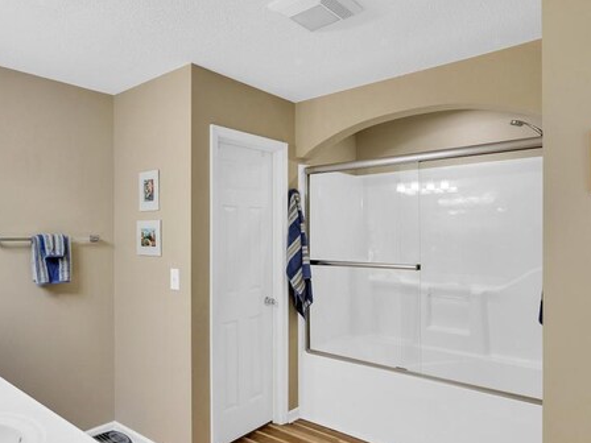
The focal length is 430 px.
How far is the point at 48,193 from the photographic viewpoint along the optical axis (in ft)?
9.11

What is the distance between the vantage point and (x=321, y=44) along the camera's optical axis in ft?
7.68

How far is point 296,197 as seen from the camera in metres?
3.28

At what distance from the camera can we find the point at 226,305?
2935 mm

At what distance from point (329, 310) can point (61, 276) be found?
190 cm

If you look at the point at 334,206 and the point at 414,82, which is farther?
the point at 334,206

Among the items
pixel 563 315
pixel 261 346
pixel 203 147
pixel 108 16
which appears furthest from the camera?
pixel 261 346

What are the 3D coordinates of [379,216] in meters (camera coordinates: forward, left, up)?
(3.21, -0.62, 0.03)

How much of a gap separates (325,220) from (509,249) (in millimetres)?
1316

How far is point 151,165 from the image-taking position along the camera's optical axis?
2.85 m

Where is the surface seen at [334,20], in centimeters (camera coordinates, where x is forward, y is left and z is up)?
(204, -18, 94)

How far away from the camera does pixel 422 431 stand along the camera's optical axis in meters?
2.74

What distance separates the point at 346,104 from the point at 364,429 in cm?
227

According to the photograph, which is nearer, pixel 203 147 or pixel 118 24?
pixel 118 24

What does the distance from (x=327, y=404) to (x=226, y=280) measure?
1232 mm

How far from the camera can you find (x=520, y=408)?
7.82 ft

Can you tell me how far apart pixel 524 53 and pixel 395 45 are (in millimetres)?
685

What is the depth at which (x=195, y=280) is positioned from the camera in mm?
2611

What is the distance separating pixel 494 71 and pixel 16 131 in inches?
112

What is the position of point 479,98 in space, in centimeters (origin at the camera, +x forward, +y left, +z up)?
(250, -105, 70)

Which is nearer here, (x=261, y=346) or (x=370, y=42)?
(x=370, y=42)

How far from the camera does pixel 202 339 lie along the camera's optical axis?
2.64m

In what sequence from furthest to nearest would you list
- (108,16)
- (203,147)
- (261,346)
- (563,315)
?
(261,346), (203,147), (108,16), (563,315)
